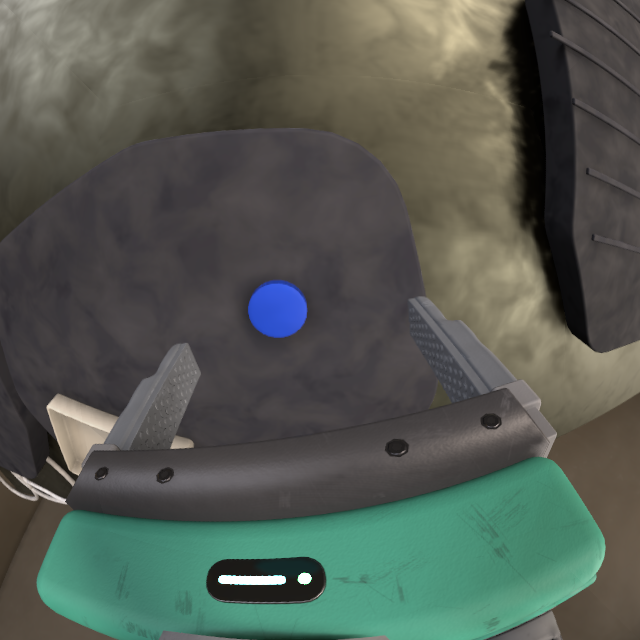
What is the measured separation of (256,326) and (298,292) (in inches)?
1.66

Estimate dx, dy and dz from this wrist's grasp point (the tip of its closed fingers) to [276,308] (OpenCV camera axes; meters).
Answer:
(-0.021, -0.018, 0.076)

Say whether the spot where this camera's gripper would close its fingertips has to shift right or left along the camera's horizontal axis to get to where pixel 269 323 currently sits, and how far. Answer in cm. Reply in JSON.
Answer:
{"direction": "left", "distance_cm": 2.7}

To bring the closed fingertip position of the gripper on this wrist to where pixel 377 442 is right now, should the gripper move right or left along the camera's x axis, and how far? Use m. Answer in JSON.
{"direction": "right", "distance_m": 0.022}

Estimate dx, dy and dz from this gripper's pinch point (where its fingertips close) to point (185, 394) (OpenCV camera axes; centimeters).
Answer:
(-5.2, 2.6, -1.7)

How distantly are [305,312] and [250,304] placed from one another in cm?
4.1

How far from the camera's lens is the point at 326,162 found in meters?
0.194

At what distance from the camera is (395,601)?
0.096ft

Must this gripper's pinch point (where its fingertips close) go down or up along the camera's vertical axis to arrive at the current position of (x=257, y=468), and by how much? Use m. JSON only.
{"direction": "down", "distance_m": 0.021}

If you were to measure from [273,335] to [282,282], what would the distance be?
4.2 centimetres

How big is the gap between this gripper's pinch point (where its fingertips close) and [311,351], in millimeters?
106

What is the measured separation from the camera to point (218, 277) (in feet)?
0.736

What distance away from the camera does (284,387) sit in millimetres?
271

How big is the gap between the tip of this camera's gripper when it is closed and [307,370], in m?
0.118

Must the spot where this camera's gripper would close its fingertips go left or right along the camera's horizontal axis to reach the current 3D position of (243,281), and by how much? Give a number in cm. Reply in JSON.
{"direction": "left", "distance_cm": 4.6}

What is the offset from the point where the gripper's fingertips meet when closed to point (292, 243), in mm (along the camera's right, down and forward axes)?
(-9, -64, 65)

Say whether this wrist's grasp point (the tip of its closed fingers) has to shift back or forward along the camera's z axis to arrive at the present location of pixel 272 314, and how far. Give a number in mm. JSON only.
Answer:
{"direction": "forward", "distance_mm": 78}

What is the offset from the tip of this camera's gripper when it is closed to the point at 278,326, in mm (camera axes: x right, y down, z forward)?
(-21, -4, 83)

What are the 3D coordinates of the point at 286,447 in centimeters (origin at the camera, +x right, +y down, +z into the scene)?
(-0.7, 2.7, 6.2)

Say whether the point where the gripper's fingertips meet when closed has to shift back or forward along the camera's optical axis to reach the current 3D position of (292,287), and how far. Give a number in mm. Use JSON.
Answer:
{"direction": "forward", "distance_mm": 72}
